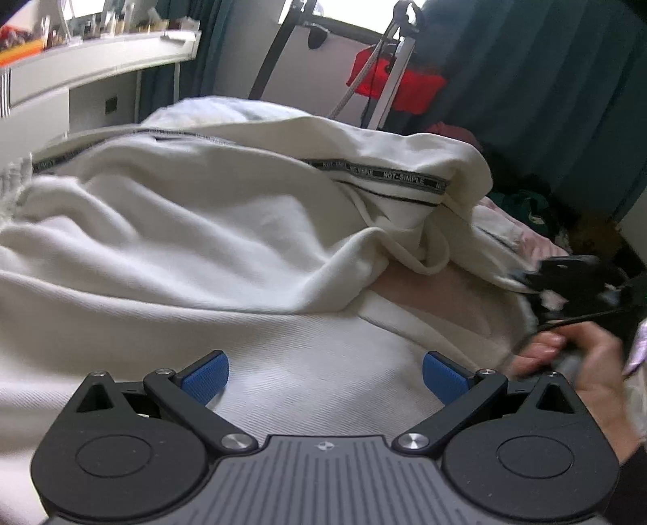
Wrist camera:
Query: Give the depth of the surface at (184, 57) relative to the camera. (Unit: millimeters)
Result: 1070 mm
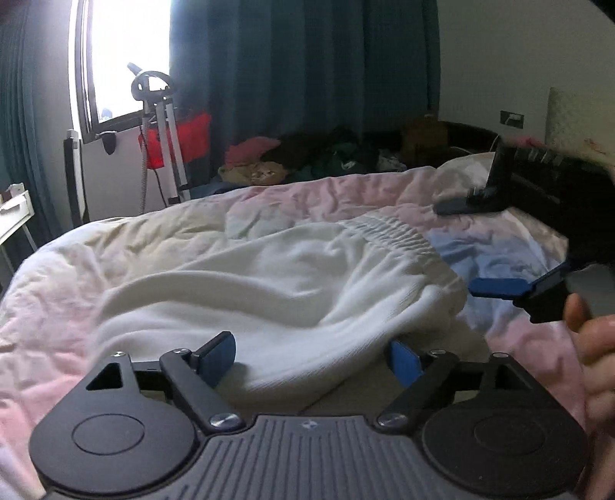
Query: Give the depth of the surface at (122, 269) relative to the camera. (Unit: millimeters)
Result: 391 mm
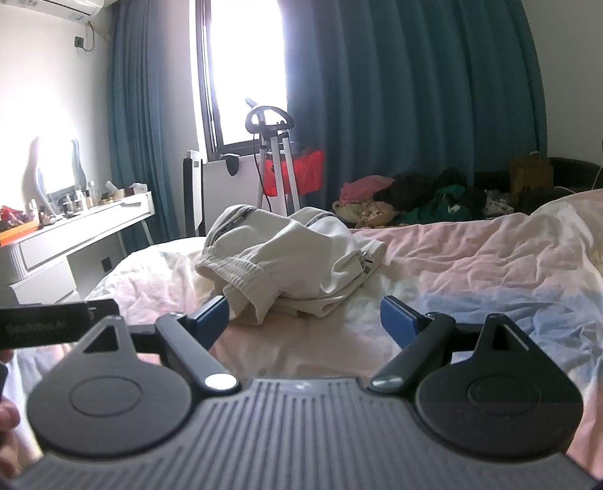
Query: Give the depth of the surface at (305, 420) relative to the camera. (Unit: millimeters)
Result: 46 mm
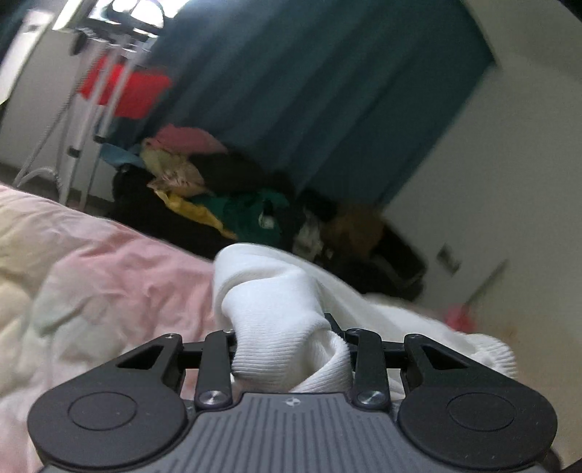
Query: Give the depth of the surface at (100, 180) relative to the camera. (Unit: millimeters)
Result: 932 mm
